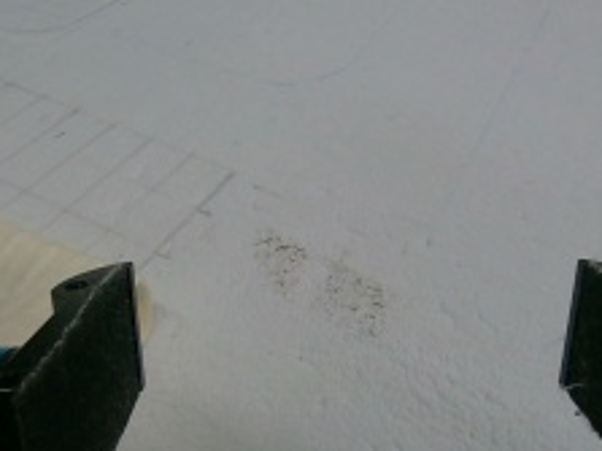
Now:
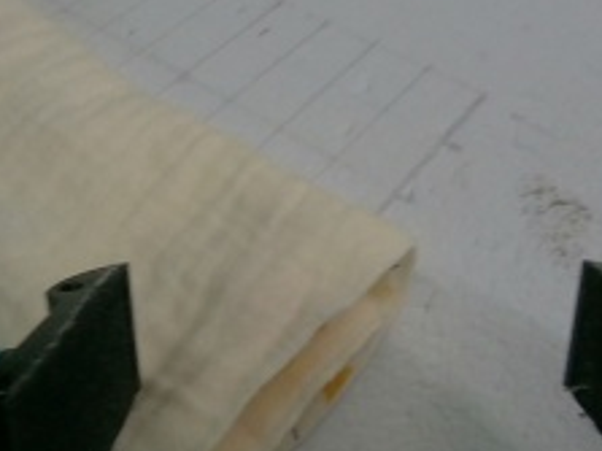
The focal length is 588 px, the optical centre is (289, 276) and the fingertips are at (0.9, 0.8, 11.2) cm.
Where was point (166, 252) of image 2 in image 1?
out of view
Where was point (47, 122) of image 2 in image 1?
out of view
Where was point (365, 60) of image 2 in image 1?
[142, 152]
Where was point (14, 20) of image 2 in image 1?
out of view
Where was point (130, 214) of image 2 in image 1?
out of view
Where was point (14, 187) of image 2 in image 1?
out of view
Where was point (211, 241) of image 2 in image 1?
out of view
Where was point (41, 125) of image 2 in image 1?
out of view
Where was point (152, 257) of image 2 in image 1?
out of view
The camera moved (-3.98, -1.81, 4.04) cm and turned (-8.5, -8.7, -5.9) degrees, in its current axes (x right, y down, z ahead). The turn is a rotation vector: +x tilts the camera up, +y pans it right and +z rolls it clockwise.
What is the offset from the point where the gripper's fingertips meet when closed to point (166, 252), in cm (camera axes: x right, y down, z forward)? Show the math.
In image 1: out of view, so can't triangulate
Depth ≈ 10.1 cm
Right of the camera = (x - centre x) × depth / focal length = (166 - 289) × 10.1 / 588 = -2.1 cm
Down from the camera = (y - centre y) × depth / focal length = (252 - 276) × 10.1 / 588 = -0.4 cm
From the fingertips = (right, down, depth) - fingertips = (-2.1, -0.4, 10.1) - (0.9, 0.8, 11.2) = (-3.0, -1.2, -1.1) cm
Between the fingers? maybe
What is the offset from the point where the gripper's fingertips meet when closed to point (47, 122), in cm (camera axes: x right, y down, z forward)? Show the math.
In image 1: out of view, so can't triangulate
Depth ≈ 14.0 cm
Right of the camera = (x - centre x) × depth / focal length = (47 - 289) × 14.0 / 588 = -5.8 cm
Down from the camera = (y - centre y) × depth / focal length = (122 - 276) × 14.0 / 588 = -3.7 cm
From the fingertips = (right, down, depth) - fingertips = (-5.8, -3.7, 14.0) - (0.9, 0.8, 11.2) = (-6.7, -4.5, 2.8) cm
Between the fingers? no
